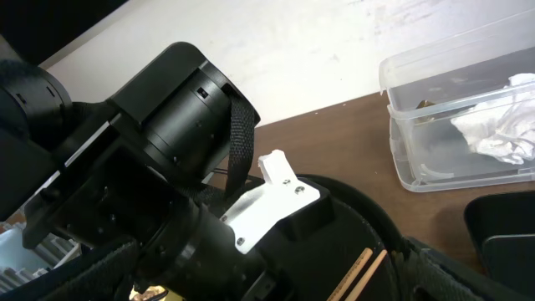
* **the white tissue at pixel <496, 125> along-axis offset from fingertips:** 0.173 meters
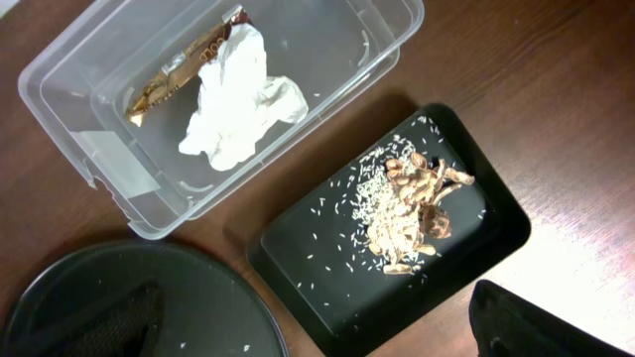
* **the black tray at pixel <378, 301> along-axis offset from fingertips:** 0.221 meters
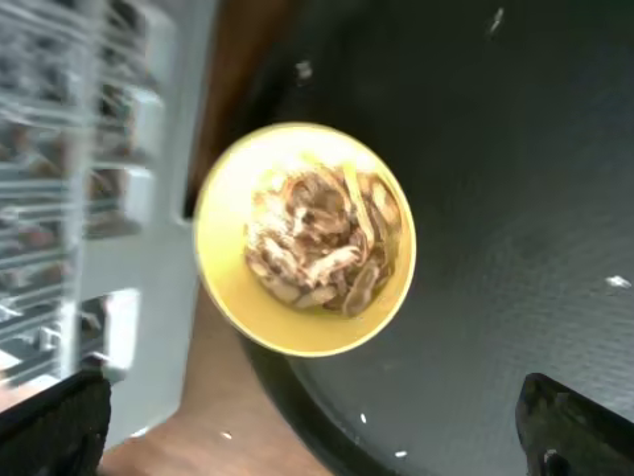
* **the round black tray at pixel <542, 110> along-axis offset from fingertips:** 0.159 meters
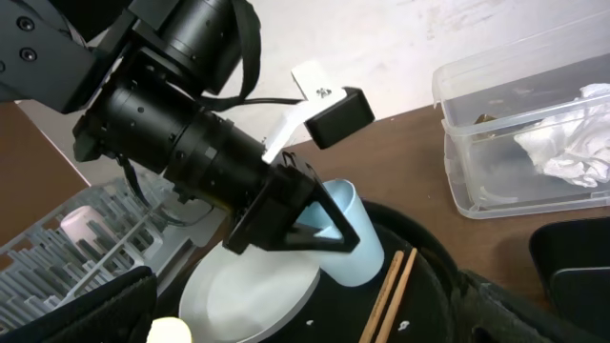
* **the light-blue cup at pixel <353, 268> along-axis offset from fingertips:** 0.151 meters
